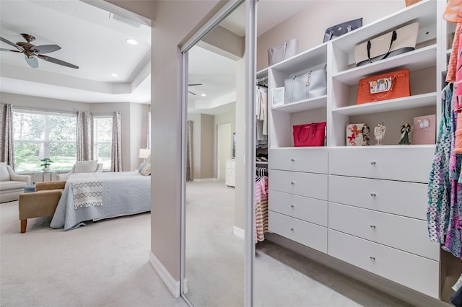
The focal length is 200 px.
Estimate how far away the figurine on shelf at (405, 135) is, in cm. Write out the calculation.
Edges: (405, 122), (404, 144)
Physical size ≈ 14.9 cm
Apparent size = √((405 − 404)² + (144 − 122)²) = 22 px
Depth = focal length × physical size / apparent size = 200 × 14.9 / 22 = 135.5 cm
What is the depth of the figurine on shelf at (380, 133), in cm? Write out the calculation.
Edges: (381, 122), (378, 144)
Physical size ≈ 16.5 cm
Apparent size = √((381 − 378)² + (144 − 122)²) = 22 px
Depth = focal length × physical size / apparent size = 200 × 16.5 / 22 = 150.0 cm
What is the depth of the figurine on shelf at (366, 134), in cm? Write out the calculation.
Edges: (366, 124), (365, 145)
Physical size ≈ 16.9 cm
Apparent size = √((366 − 365)² + (145 − 124)²) = 21 px
Depth = focal length × physical size / apparent size = 200 × 16.9 / 21 = 161.0 cm
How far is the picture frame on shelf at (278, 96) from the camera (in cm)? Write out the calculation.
Edges: (278, 87), (278, 105)
Physical size ≈ 15.8 cm
Apparent size = 105 − 87 = 18 px
Depth = focal length × physical size / apparent size = 200 × 15.8 / 18 = 175.6 cm
